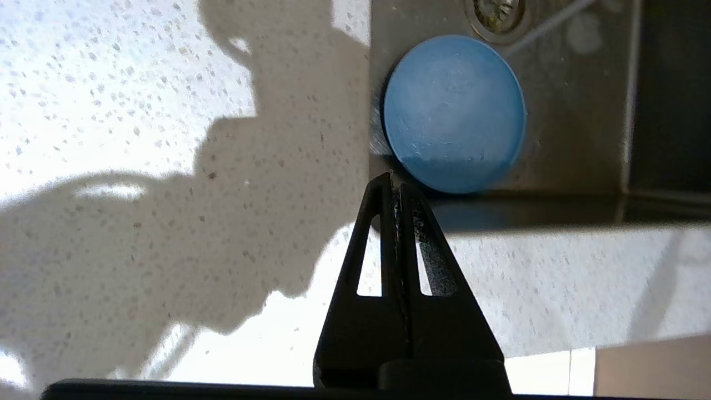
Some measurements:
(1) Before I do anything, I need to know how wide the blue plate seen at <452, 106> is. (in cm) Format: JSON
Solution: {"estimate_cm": 20.2}
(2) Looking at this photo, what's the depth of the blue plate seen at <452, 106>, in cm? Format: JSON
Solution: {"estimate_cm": 46.9}
